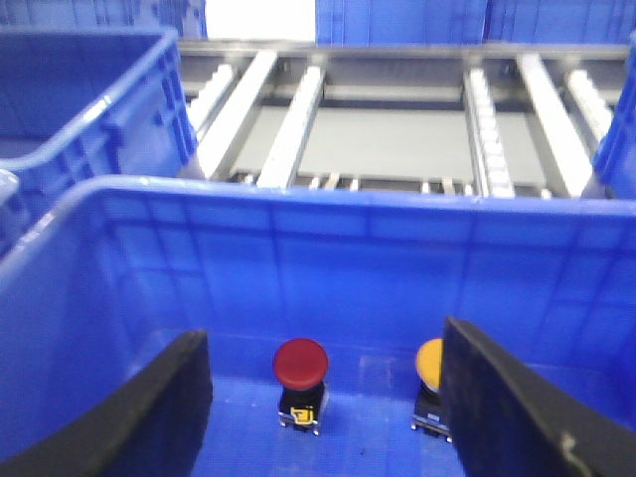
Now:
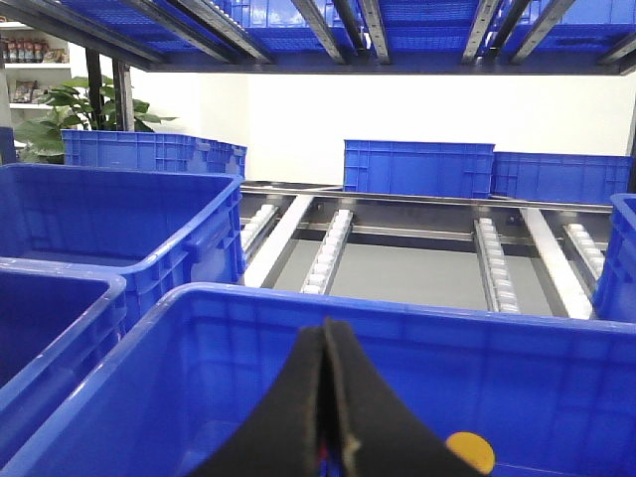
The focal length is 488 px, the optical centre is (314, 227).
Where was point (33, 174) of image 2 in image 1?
out of view
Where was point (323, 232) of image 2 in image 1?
[290, 95]
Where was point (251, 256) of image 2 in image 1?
[207, 130]
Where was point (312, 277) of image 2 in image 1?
[277, 152]
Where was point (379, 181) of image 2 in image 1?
[356, 30]
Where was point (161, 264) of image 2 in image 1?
[70, 153]
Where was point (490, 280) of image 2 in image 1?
[478, 146]
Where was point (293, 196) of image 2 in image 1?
[253, 54]
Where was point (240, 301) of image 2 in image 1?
[164, 199]
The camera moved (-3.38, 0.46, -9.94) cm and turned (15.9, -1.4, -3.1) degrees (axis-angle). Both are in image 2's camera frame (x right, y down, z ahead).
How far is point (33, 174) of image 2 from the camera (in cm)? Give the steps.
Same point in image 1: out of view, so can't triangulate
Estimated depth ≈ 83.7 cm
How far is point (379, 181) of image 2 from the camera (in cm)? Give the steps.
Same point in image 1: (356, 30)
Lens distortion: small
Without the rotation = (356, 30) rotated by (-15.9, 1.4, 3.1) degrees = (371, 177)
Disparity in x = 371 - 379 = -8 px, too small to triangulate
Estimated depth ≈ 146.8 cm
